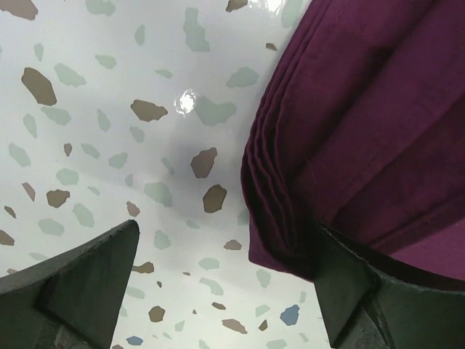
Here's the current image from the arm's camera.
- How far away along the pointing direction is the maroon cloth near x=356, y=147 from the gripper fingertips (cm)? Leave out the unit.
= 1.7
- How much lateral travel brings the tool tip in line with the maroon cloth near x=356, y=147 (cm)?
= right: 6.4
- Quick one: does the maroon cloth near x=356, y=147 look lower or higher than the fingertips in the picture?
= higher
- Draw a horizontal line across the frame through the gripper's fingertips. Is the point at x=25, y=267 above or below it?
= below
